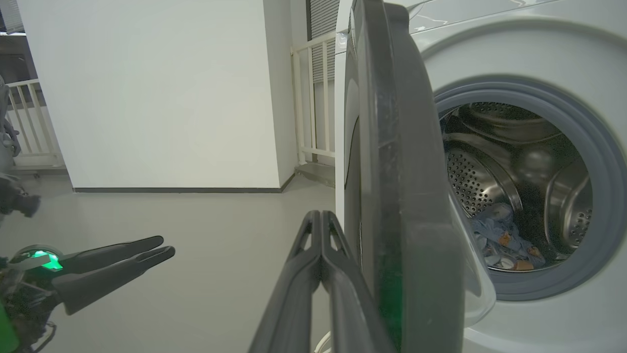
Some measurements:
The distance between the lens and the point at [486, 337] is 369 mm.
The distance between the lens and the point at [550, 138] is 513 mm.
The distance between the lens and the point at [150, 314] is 715 mm.
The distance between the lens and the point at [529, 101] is 264 mm.
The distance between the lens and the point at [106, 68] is 1493 mm.
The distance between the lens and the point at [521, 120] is 524 mm.
